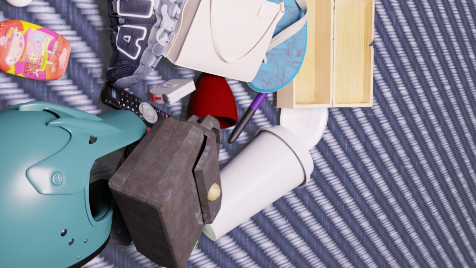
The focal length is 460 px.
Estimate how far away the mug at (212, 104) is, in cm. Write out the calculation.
Opposite edges: (220, 76), (221, 128)
Physical size parallel to the image plane ~ 9.0 cm
Size in pixels = sqrt((221 - 220)**2 + (128 - 76)**2) = 52 px
Distance = focal length * physical size / size in pixels = 460 * 9.0 / 52 = 79.6 cm
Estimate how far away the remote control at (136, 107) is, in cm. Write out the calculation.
Opposite edges: (104, 84), (171, 118)
Physical size parallel to the image plane ~ 12.0 cm
Size in pixels = sqrt((171 - 104)**2 + (118 - 84)**2) = 75 px
Distance = focal length * physical size / size in pixels = 460 * 12.0 / 75 = 73.6 cm
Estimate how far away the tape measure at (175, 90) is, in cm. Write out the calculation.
Opposite edges: (151, 100), (193, 81)
Physical size parallel to the image plane ~ 7.5 cm
Size in pixels = sqrt((193 - 151)**2 + (100 - 81)**2) = 46 px
Distance = focal length * physical size / size in pixels = 460 * 7.5 / 46 = 75.0 cm
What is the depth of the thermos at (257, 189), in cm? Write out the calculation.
Opposite edges: (203, 229), (312, 160)
Physical size parallel to the image plane ~ 23.4 cm
Size in pixels = sqrt((312 - 203)**2 + (229 - 160)**2) = 129 px
Distance = focal length * physical size / size in pixels = 460 * 23.4 / 129 = 83.4 cm
